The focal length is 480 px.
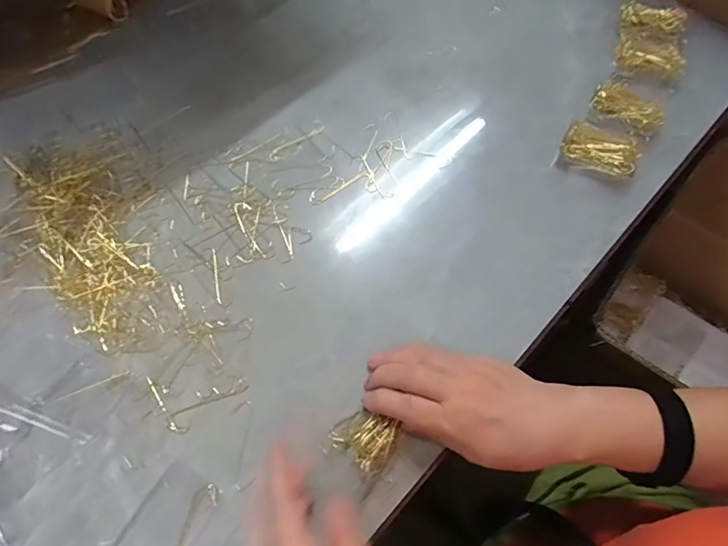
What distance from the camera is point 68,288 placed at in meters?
0.433

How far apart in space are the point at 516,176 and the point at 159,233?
341 mm

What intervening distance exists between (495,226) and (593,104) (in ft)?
0.616

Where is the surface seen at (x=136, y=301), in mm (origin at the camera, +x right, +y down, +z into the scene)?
(-193, 24, 427)

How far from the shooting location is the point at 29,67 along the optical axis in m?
0.573

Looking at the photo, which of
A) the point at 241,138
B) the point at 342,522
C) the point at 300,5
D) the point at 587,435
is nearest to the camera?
the point at 342,522

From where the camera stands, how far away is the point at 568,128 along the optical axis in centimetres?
47.4

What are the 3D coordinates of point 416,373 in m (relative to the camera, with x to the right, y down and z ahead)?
(0.038, 0.073, 0.345)

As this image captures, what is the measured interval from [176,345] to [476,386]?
0.245 metres

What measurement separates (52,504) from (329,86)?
444 mm

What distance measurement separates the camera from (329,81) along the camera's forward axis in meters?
0.524

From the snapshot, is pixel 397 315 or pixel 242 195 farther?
pixel 242 195

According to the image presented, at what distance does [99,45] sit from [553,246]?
561mm

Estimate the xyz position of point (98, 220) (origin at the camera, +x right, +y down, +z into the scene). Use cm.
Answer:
(-24.1, -4.8, 46.0)

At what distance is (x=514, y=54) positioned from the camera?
0.528m

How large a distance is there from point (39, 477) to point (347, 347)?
9.62 inches

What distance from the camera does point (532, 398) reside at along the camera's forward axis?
0.338 meters

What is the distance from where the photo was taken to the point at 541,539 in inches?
15.85

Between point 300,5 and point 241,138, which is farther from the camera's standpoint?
point 300,5

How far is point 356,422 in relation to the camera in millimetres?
367

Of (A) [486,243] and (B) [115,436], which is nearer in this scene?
(B) [115,436]

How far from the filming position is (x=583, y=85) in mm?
501

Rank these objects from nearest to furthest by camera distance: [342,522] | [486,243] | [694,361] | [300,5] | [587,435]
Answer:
[342,522]
[587,435]
[486,243]
[300,5]
[694,361]
